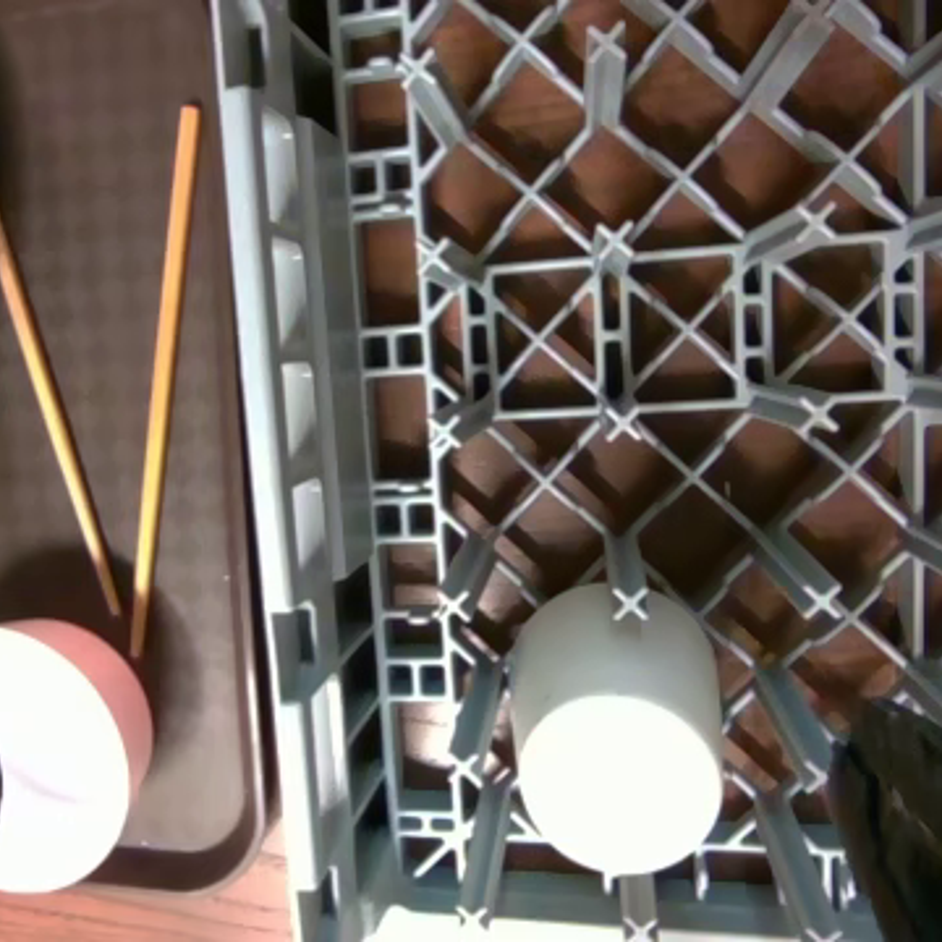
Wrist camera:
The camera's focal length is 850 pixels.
[request] In which direction and by how much should the end effector translate sideways to align with the wooden chopstick at (6,265)?
[reply] 0.179 m to the left, more or less.
[request] What distance along the pointing axis separates the jaws from the wooden chopstick at (6,265)?
[reply] Looks like 0.306 m.
